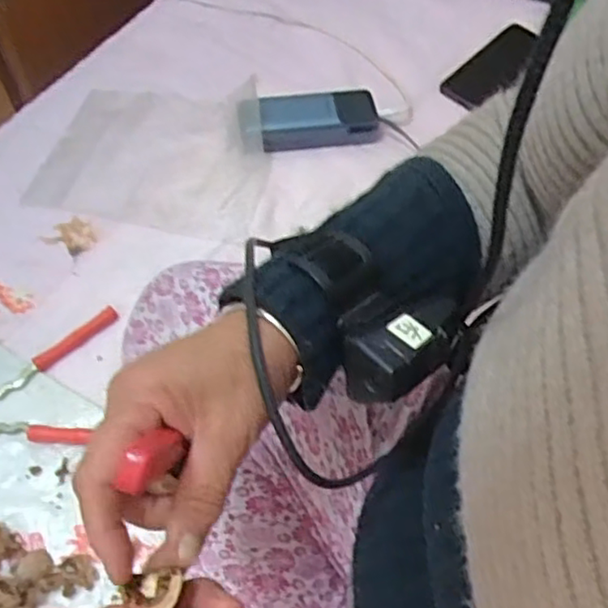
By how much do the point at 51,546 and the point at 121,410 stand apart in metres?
0.31

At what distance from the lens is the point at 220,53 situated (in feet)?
2.77

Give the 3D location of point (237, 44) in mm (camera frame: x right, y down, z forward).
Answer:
(-87, -338, 849)

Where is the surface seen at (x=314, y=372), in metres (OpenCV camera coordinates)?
(0.005, 0.033, 0.311)

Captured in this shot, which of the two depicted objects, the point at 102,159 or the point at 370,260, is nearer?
the point at 370,260

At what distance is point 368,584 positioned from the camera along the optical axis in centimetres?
34.8

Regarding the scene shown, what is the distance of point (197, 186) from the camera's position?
70.8 cm

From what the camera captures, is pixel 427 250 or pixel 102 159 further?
pixel 102 159

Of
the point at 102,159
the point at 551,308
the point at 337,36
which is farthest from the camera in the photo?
the point at 337,36

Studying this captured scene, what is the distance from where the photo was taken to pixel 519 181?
345 mm

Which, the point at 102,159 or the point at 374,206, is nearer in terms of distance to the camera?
the point at 374,206

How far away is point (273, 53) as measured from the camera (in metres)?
0.84

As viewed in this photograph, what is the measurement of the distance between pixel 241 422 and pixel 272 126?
0.52 meters

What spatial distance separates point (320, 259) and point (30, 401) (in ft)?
1.26

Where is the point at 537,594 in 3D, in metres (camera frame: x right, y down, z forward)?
(0.068, 0.084, 0.188)

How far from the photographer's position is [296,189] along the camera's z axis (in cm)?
71.1

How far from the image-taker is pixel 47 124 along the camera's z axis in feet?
2.55

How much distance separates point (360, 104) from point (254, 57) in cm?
17.7

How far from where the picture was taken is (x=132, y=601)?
0.27 m

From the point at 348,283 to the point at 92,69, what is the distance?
2.184ft

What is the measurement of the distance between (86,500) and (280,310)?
0.11 m

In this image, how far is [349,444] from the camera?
0.44m

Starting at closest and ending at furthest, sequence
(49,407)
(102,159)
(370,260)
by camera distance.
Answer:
(370,260) < (49,407) < (102,159)
